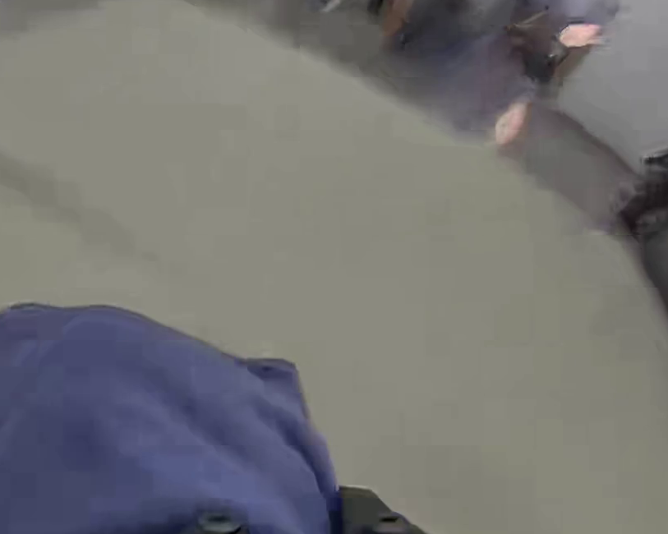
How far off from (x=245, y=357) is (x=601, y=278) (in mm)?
1013

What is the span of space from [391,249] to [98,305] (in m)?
0.436

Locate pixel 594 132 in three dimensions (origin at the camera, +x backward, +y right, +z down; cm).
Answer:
(-671.2, 424.5, -220.3)

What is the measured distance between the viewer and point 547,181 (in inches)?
143.20

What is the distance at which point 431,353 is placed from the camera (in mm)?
583

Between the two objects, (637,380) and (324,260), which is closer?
(324,260)

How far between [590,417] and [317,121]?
73.6 centimetres

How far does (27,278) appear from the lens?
1.258 feet

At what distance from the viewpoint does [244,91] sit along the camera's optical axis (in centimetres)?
85.9

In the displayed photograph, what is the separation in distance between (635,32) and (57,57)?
7.712 metres

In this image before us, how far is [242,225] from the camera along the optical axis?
582 mm

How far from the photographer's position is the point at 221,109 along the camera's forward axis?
76.8 centimetres

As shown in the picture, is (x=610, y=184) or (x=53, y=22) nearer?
(x=53, y=22)

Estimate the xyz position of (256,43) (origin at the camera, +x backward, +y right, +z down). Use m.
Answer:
(-1.109, -0.191, -0.577)

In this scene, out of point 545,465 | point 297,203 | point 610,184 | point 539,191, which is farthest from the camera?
point 610,184

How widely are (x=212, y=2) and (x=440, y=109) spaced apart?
74.34 inches

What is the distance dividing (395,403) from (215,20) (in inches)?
43.15

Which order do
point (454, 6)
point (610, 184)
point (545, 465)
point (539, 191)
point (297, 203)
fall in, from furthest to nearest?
point (610, 184) > point (454, 6) > point (539, 191) > point (297, 203) > point (545, 465)

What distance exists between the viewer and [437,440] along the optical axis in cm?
48.7

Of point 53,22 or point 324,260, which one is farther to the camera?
point 53,22

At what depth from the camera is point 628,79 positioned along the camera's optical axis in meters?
6.044

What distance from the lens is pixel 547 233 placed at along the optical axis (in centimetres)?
110.0

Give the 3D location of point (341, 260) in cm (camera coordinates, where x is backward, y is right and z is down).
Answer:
(-62.7, 1.0, -0.8)
